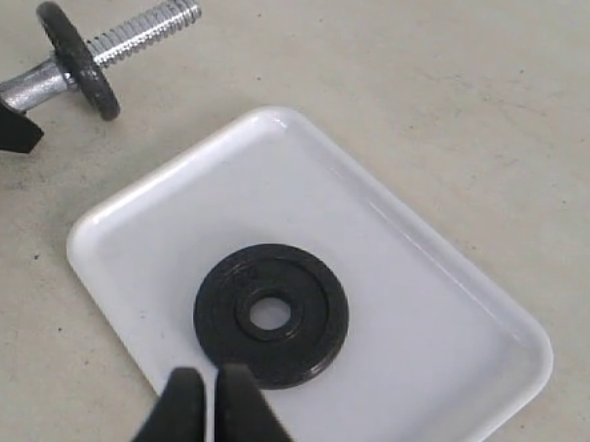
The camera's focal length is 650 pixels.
(1) From the tips of the fingers, how far forward along the approach axis is the white tray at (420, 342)? Answer in millimetres.
Solution: Around 233 millimeters to go.
(2) In end-effector terms, how much left/right and up/down until the tool tip points at the dumbbell bar? Answer in millimetres.
Solution: You'd go 48 millimeters to the left and 50 millimeters up.
(3) What's the approach-axis offset to the black plate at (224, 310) from the fingertips? Answer in millimetres.
Solution: Still 250 millimeters.
(4) Tell me the along-axis distance from the gripper's tips to the dumbbell bar. Answer in millimetres.
Solution: Around 369 millimeters forward.
(5) left or right of the gripper, the white tray?
Solution: The white tray? right.
